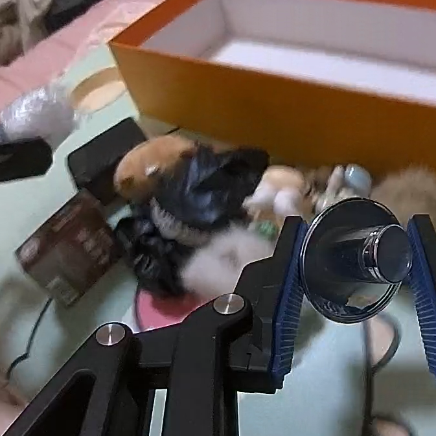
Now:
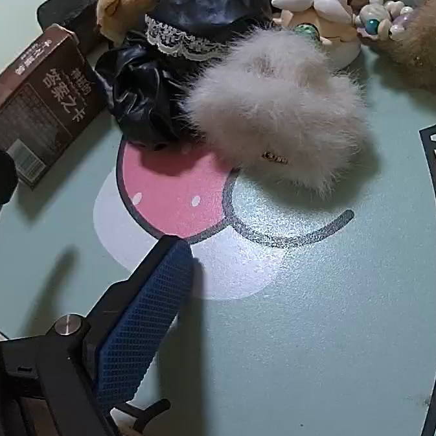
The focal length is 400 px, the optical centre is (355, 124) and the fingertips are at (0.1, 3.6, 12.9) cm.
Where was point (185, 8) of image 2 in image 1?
[180, 204]
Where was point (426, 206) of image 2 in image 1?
[356, 357]
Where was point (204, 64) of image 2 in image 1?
[195, 246]
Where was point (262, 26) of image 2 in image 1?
[236, 222]
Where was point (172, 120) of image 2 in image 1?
[172, 282]
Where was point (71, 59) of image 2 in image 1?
[97, 221]
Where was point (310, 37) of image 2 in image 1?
[268, 237]
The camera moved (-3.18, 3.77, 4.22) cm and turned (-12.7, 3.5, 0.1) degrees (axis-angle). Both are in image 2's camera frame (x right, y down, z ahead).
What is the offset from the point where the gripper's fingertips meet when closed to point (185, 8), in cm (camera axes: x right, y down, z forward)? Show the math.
Match in image 1: (180, 204)
Lens distortion: too large to triangulate
Estimated depth ≈ 12.1 cm
Right of the camera ≈ -5.7 cm
Down from the camera ≈ -3.9 cm
Offset = (right, down, depth) − fingertips = (-5.7, -3.9, 12.1) − (0.1, 3.6, 12.9) = (-5.8, -7.5, -0.8) cm
Would the fingertips close on that exact spot? no
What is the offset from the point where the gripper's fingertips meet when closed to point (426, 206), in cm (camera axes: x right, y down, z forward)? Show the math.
Match in image 1: (356, 357)
Lens distortion: significant, but it mostly cancels in the depth
Without the rotation = (356, 357) rotated by (12.7, -3.5, -0.1) degrees = (333, 251)
Parallax in x = 333 − 426 = -93 px
Pixels from centre = 333 − 355 = -22 px
Depth = (focal length × move right − pixels from centre × move ahead) ÷ parallax = (400 × (-3.18) − (-22) × 4.22) ÷ (-93) = (-1272 − (-92.84)) ÷ (-93) = -1179.16 ÷ (-93) = 12.7 cm
Right of the camera = (x − centre x) × depth ÷ focal length = (426 − 355) × 12.7 ÷ 400 = 2.3 cm
Down from the camera = (y − centre y) × depth ÷ focal length = (206 − 124) × 12.7 ÷ 400 = 2.6 cm
Offset = (right, down, depth) − fingertips = (2.3, 2.6, 12.7) − (0.1, 3.6, 12.9) = (2.2, -1.0, -0.2) cm
Would the fingertips close on that exact spot? maybe
